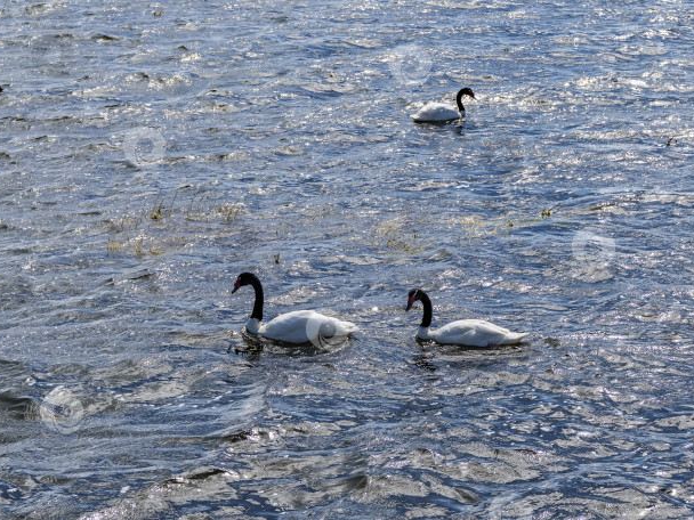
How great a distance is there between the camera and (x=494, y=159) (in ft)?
76.9

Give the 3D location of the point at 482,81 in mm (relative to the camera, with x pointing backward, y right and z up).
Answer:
(-29964, 3725, 4921)

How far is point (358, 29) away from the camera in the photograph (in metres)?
37.5

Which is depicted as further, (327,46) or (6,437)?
(327,46)

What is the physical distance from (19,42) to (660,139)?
22719mm

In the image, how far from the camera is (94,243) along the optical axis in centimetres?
1952

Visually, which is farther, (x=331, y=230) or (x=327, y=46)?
(x=327, y=46)

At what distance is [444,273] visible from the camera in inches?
688

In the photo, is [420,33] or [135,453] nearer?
[135,453]

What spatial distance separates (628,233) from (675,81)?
36.7 feet

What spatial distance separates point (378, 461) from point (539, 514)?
77.2 inches

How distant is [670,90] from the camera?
27678 millimetres

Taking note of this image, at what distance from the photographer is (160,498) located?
11254 mm

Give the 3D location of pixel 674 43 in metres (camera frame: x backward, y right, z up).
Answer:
(-32.80, 9.93, 6.57)

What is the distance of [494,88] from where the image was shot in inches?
1149

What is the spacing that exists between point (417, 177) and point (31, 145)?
9343 mm

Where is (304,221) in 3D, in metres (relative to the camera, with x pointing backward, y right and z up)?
(-20.22, -0.79, 0.71)

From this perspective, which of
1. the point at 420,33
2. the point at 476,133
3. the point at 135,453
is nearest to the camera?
the point at 135,453

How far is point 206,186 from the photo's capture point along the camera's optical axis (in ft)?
73.7

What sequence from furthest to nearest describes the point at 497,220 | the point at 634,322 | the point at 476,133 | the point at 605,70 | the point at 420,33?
the point at 420,33 → the point at 605,70 → the point at 476,133 → the point at 497,220 → the point at 634,322

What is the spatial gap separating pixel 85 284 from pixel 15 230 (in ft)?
11.3

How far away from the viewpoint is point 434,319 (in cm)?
1573

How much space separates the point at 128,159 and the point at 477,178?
25.9ft
